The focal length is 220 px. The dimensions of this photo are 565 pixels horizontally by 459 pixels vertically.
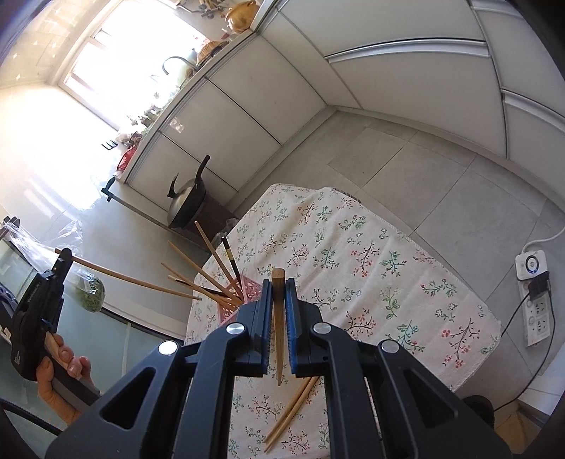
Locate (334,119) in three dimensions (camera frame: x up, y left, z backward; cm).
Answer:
(71.7, -34.7, -121.1)

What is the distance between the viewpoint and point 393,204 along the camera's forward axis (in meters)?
0.644

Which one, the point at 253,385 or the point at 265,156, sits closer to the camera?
the point at 253,385

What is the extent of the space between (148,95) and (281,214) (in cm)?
174.7

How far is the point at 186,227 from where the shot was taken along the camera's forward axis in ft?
3.721

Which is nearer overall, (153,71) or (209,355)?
(209,355)

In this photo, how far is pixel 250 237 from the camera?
0.607 metres

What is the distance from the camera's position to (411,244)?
0.295m

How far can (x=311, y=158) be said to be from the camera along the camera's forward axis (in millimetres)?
1147

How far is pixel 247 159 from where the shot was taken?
4.216ft

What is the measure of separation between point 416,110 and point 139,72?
2018 millimetres

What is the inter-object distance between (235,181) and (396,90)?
3.471ft

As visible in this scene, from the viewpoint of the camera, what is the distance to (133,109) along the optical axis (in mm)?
1332

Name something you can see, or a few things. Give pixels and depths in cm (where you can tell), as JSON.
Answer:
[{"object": "floral tablecloth", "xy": [370, 268], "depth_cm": 31.5}, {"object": "basket", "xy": [230, 303], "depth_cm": 37.4}, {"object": "power strip", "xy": [536, 322]}]

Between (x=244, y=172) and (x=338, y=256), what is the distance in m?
1.095

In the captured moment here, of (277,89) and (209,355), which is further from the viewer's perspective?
(277,89)

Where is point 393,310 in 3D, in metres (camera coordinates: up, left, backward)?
(-0.106, -0.156, -0.256)

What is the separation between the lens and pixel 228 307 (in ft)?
1.205
